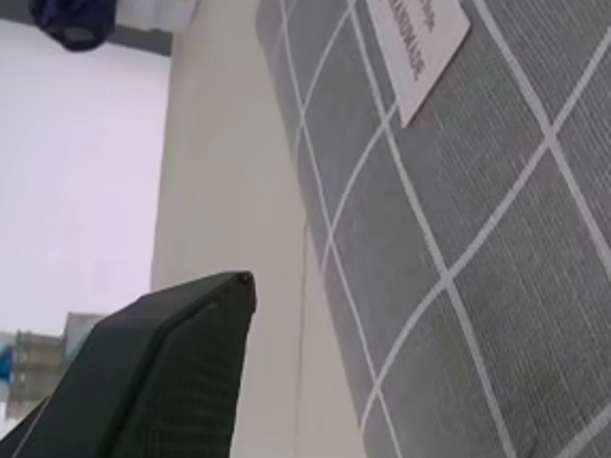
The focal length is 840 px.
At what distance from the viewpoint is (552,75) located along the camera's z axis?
116 millimetres

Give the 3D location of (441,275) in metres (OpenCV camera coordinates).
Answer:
(0.023, 0.008, 0.141)

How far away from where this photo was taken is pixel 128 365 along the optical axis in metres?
0.074

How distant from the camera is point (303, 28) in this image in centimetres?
22.5

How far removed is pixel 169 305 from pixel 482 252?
0.058 m

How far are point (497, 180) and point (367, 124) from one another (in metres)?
0.053

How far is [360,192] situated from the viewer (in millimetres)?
176

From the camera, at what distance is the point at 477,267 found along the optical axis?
0.130 m

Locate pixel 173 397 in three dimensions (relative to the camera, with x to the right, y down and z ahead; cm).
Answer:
(-1.1, 1.5, 7.7)

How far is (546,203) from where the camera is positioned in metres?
0.114

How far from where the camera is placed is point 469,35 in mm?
140

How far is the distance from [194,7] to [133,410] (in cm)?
56.9

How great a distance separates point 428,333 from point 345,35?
8.1cm

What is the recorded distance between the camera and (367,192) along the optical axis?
17.2cm

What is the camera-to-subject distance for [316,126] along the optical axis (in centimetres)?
20.6

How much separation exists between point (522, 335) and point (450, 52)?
5.5cm

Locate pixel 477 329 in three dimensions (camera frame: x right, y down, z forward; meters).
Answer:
(0.026, 0.015, 0.127)

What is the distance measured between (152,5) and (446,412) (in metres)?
0.518
